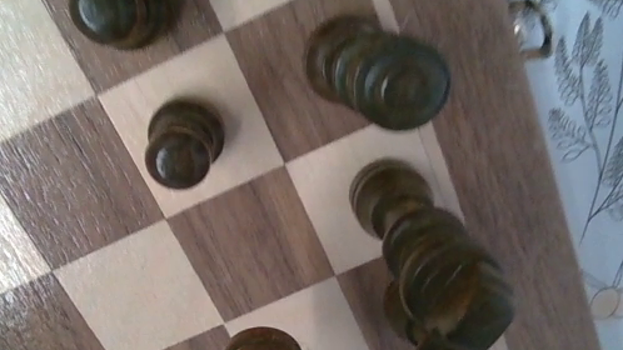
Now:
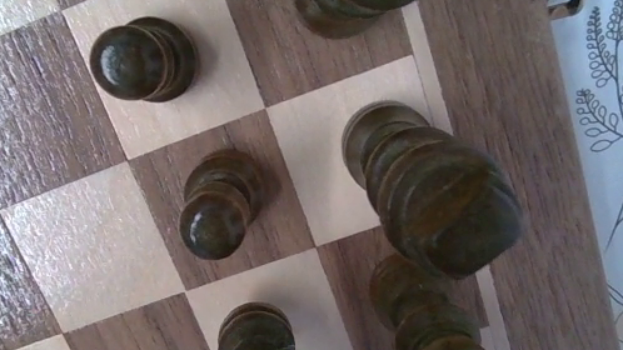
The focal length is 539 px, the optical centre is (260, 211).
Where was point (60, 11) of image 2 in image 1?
[95, 96]
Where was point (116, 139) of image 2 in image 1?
[154, 202]
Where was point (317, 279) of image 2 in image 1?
[338, 301]
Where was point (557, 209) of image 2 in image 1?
[539, 225]
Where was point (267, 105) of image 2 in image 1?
[285, 161]
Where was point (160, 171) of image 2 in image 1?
[195, 225]
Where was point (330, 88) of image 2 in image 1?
[340, 142]
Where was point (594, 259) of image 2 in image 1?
[572, 263]
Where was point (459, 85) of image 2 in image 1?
[451, 131]
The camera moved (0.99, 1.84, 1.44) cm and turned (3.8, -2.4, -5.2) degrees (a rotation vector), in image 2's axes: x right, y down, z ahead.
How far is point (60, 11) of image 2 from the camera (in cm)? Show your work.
In image 1: (95, 96)
Lens distortion: small
Corrected for the turn = (95, 96) rotated by (-3.8, 2.4, 5.2) degrees = (130, 121)
Parallax in y = 121 - 11 = 110 px
Pixels from centre = 121 - 211 = -90 px
Depth = (focal length × move down - pixels from centre × move ahead) / parallax = (539 × 1.84 - (-90) × 1.44) / 110 = (991.76 - (-129.6)) / 110 = 1121.36 / 110 = 10.2 cm
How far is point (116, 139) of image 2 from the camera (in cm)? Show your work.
In image 1: (154, 202)
Lens distortion: small
Corrected for the turn = (154, 202) rotated by (-3.8, 2.4, 5.2) degrees = (177, 229)
Parallax in y = 229 - 139 = 90 px
Pixels from centre = 229 - 211 = 18 px
Depth = (focal length × move down - pixels from centre × move ahead) / parallax = (539 × 1.84 - 18 × 1.44) / 90 = (991.76 - 25.92) / 90 = 965.84 / 90 = 10.7 cm
